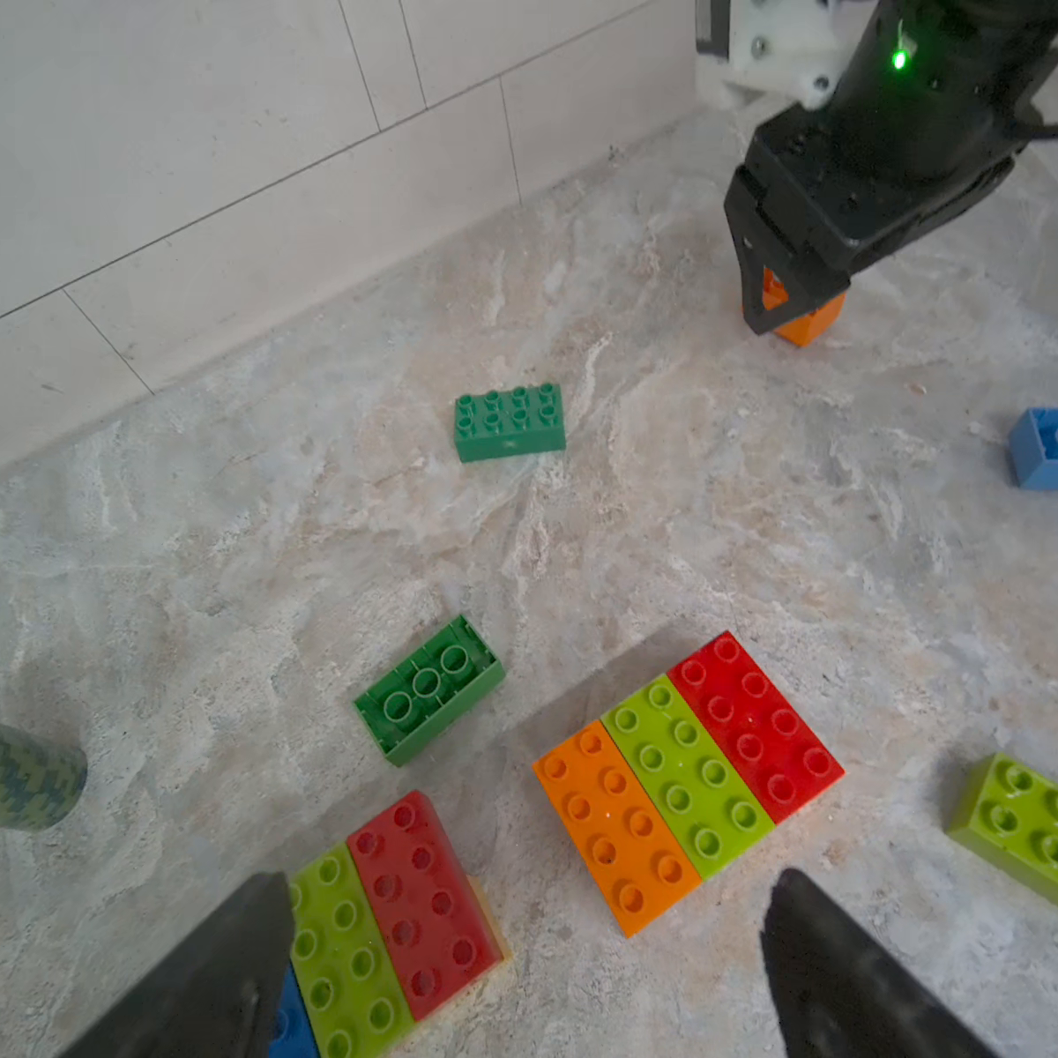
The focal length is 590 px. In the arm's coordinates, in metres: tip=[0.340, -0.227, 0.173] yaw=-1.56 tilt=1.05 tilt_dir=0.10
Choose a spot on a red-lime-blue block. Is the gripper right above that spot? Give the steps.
Red-lime-blue block: pixel (391, 923)
Spot straight below the gripper: (590, 930)
Error right in the picture ≈ -0.066 m
Error up in the picture ≈ 0.001 m
Picture right, in the arm's axes = (cos(yaw), sin(yaw)) = (cos(-1.56), sin(-1.56)) = (0.011, -1.000)
Picture up, in the arm's axes = (-sin(yaw), cos(yaw)) = (1.000, 0.011)
Move = error right × picture right + error up × picture up = -0.066 × (0.011, -1.000) + 0.001 × (1.000, 0.011) = (0.000, 0.066) m
Goal = tip + move = (0.340, -0.227) + (0.000, 0.066) = (0.340, -0.161) m
Length of the move = √(0.000² + 0.066²) = 0.066 m
Lined up (within 0.02 m)? 0.066 ≥ 0.02, so no
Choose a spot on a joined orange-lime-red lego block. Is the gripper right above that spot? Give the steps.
Joined orange-lime-red lego block: pixel (690, 779)
Spot straight below the gripper: (590, 930)
Error right in the picture ≈ 0.040 m
Error up in the picture ≈ 0.042 m
Picture right, in the arm's axes = (cos(yaw), sin(yaw)) = (cos(-1.56), sin(-1.56)) = (0.011, -1.000)
Picture up, in the arm's axes = (-sin(yaw), cos(yaw)) = (1.000, 0.011)
Move = error right × picture right + error up × picture up = 0.040 × (0.011, -1.000) + 0.042 × (1.000, 0.011) = (0.042, -0.040) m
Goal = tip + move = (0.340, -0.227) + (0.042, -0.040) = (0.382, -0.267) m
Length of the move = √(0.042² + (-0.040)²) = 0.058 m
Lined up (within 0.02 m)? 0.058 ≥ 0.02, so no
